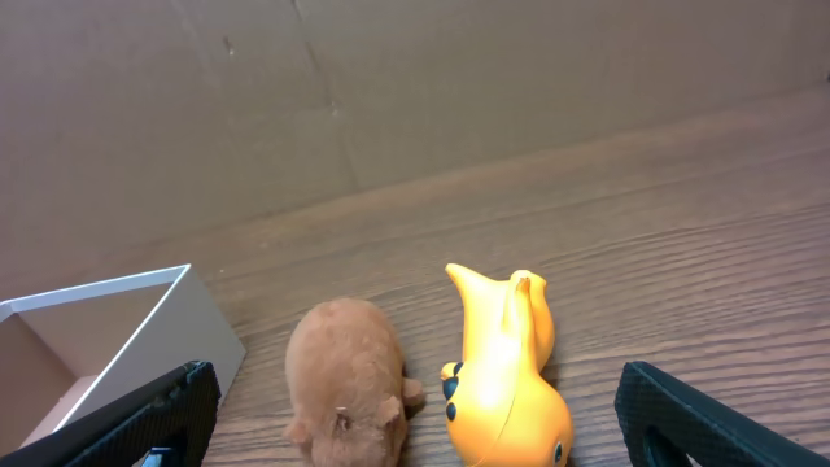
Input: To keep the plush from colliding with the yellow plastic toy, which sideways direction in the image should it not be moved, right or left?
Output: right
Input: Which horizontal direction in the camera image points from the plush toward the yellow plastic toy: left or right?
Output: right
